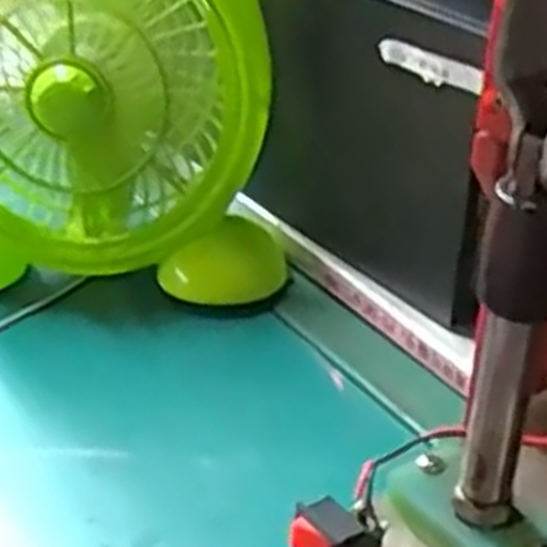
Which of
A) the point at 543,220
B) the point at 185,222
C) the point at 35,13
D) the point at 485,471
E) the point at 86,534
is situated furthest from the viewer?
the point at 35,13

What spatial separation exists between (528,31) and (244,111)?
413 millimetres

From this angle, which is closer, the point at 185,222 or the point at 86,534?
the point at 86,534

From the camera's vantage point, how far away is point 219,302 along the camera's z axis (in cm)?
72.1

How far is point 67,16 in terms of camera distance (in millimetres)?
669

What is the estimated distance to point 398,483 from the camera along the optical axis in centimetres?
32.4

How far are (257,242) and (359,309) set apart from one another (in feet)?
0.301

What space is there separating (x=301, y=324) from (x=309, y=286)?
0.159 feet

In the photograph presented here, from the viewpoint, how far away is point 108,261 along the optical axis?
0.709 m

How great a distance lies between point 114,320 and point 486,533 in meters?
0.454

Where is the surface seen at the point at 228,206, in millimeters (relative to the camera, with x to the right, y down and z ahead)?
(-30, -45, 716)

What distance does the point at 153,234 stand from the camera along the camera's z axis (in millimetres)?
698

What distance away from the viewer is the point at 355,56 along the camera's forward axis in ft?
2.366

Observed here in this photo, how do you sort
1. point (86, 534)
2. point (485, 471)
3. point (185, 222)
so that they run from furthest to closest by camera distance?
1. point (185, 222)
2. point (86, 534)
3. point (485, 471)

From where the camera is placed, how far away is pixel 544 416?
1.237ft

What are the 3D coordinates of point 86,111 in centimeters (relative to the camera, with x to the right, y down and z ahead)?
(-11.4, -9.8, 65.8)

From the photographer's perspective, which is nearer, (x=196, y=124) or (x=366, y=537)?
(x=366, y=537)

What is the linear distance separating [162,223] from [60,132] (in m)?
0.087

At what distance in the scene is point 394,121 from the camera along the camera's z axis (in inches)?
29.99

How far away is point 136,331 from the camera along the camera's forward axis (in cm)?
69.4

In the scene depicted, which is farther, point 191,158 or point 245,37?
point 191,158

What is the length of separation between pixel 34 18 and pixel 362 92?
24.0cm

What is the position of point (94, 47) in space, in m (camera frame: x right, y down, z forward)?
(-0.115, -0.144, 0.693)
